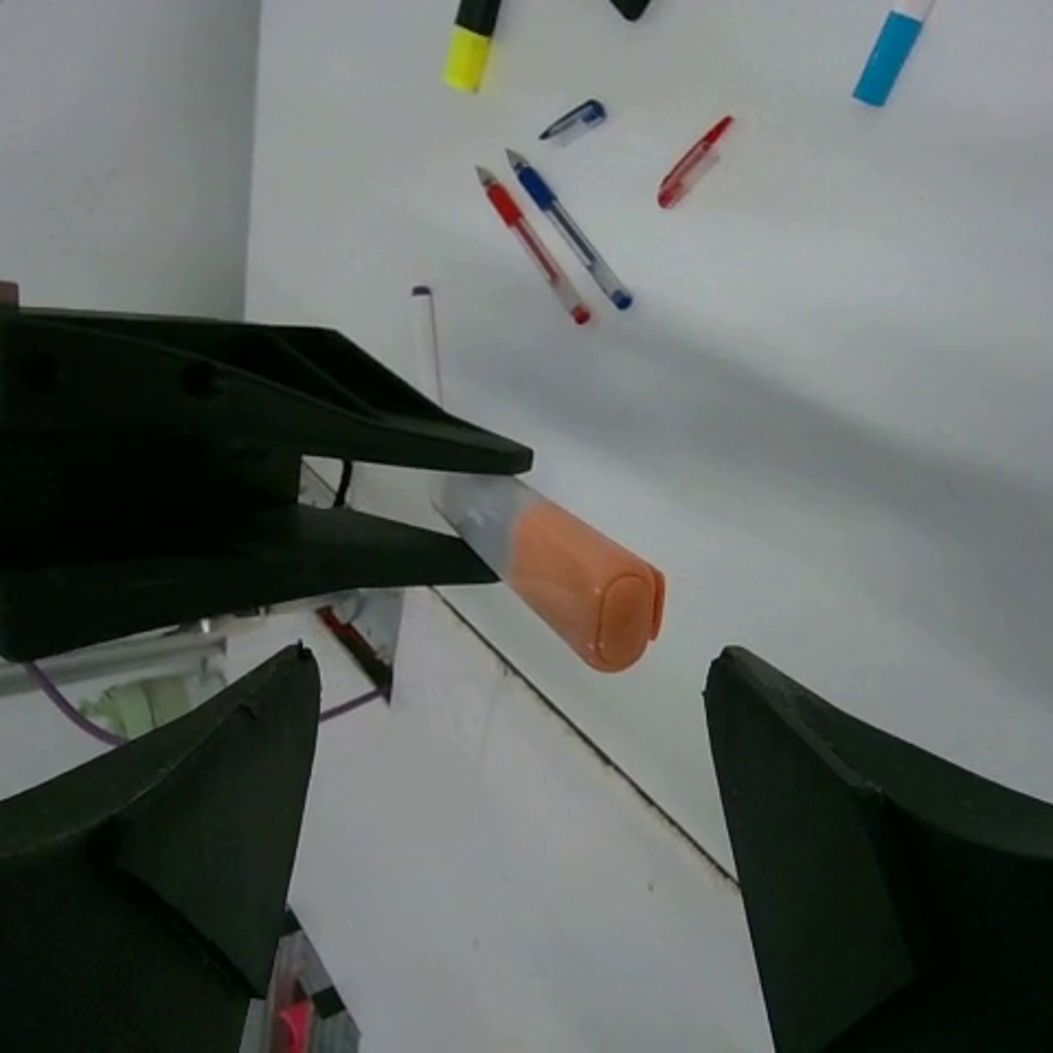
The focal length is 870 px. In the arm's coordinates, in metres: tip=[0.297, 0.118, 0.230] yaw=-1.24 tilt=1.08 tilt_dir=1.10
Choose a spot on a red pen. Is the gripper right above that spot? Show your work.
Red pen: pixel (700, 159)
Where the gripper would land: (597, 642)
Gap right in the image ≈ -0.173 m, after correcting for the viewing angle (in raw pixels, the point is right of the landing spot)
Gap up in the image ≈ 0.153 m
Image right, in the arm's axes = (cos(yaw), sin(yaw)) = (cos(-1.24), sin(-1.24)) = (0.325, -0.946)
Image up, in the arm's axes = (-sin(yaw), cos(yaw)) = (0.946, 0.325)
Move = gap right * image right + gap up * image up = -0.173 * (0.325, -0.946) + 0.153 * (0.946, 0.325) = (0.089, 0.213) m
Goal = tip + move = (0.297, 0.118) + (0.089, 0.213) = (0.386, 0.331) m
Length of the move = sqrt(0.089^2 + 0.213^2) = 0.231 m
Lined up (within 0.02 m)? 0.231 >= 0.02, so no
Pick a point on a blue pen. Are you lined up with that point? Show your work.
Blue pen: pixel (536, 185)
Where the gripper would land: (597, 642)
Gap right in the image ≈ -0.289 m
Gap up in the image ≈ 0.162 m
Image right, in the arm's axes = (cos(yaw), sin(yaw)) = (cos(-1.24), sin(-1.24)) = (0.325, -0.946)
Image up, in the arm's axes = (-sin(yaw), cos(yaw)) = (0.946, 0.325)
Move = gap right * image right + gap up * image up = -0.289 * (0.325, -0.946) + 0.162 * (0.946, 0.325) = (0.059, 0.326) m
Goal = tip + move = (0.297, 0.118) + (0.059, 0.326) = (0.356, 0.444) m
Length of the move = sqrt(0.059^2 + 0.326^2) = 0.331 m
Lined up (within 0.02 m)? 0.331 >= 0.02, so no
